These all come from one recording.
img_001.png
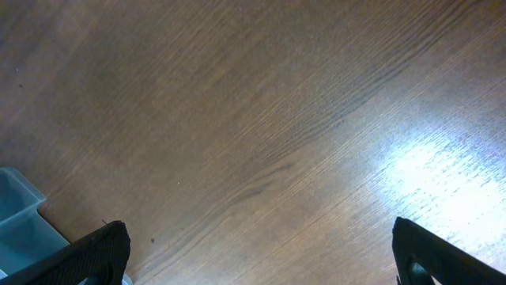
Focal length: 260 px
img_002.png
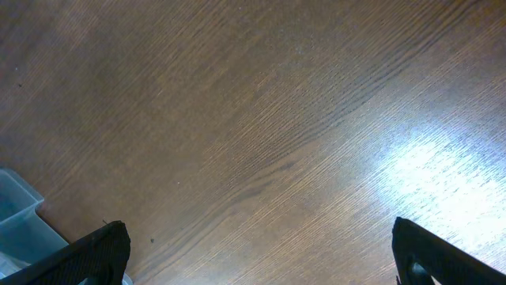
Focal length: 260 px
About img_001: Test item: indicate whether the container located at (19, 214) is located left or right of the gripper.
Left
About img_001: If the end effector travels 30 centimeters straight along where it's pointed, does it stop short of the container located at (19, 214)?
No
